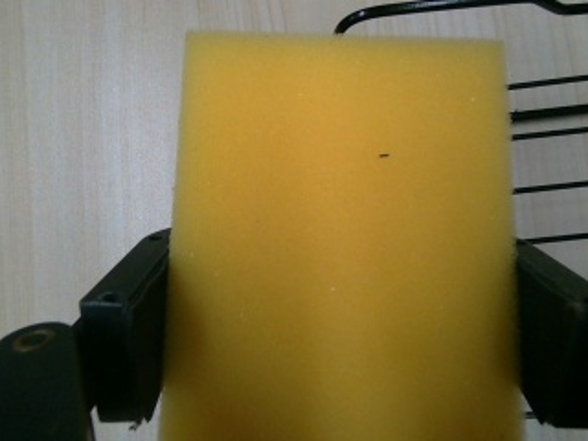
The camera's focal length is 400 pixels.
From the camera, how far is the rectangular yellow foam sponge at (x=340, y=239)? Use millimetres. Maybe 76 millimetres.
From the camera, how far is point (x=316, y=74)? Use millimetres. Maybe 79 millimetres.
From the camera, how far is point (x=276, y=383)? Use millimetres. Maybe 73 millimetres.
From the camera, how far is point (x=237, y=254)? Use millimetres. Maybe 76 millimetres.
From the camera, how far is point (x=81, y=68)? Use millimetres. Maybe 181 millimetres.
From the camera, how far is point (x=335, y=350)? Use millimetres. Maybe 74 millimetres.
